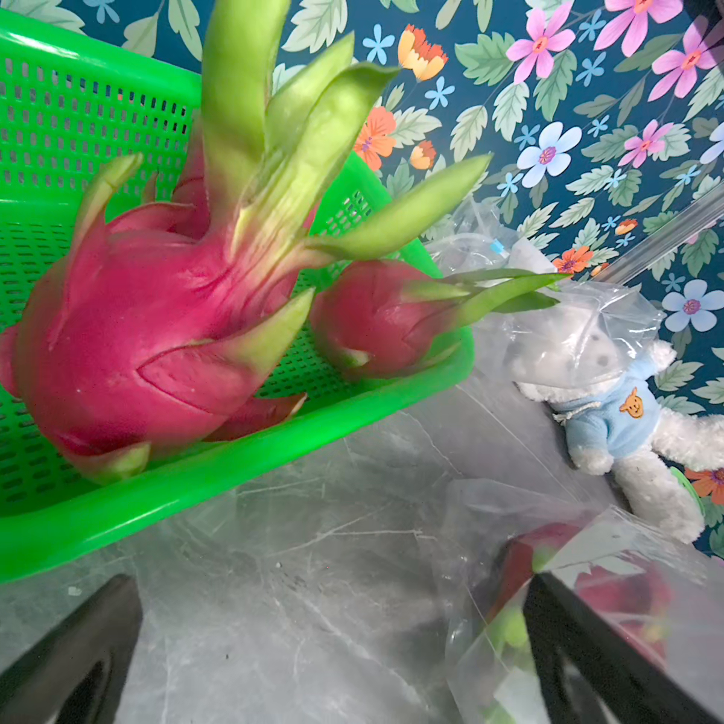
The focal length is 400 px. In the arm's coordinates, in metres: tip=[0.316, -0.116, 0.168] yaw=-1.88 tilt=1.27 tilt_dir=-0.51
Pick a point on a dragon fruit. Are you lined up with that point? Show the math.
Dragon fruit: at (140, 353)
Where the gripper would land if lowered vertically: (160, 678)
Error right in the image: about -0.060 m
Error up in the image: about 0.076 m
Image right, in the arm's axes = (cos(yaw), sin(yaw)) = (cos(-1.88), sin(-1.88)) = (-0.304, -0.953)
Image up, in the arm's axes = (-sin(yaw), cos(yaw)) = (0.953, -0.304)
Move = error right * image right + error up * image up = -0.060 * (-0.304, -0.953) + 0.076 * (0.953, -0.304) = (0.091, 0.034) m
Goal = tip + move = (0.316, -0.116) + (0.091, 0.034) = (0.407, -0.082) m
Length of the move = sqrt(0.091^2 + 0.034^2) = 0.097 m
Lined up (within 0.02 m)? 0.097 >= 0.02, so no
